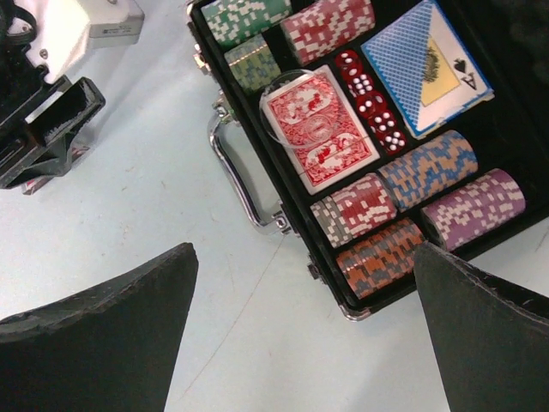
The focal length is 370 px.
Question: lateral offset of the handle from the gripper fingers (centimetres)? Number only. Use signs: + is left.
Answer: 2.1

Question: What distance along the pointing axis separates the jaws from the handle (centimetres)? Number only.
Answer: 9.6

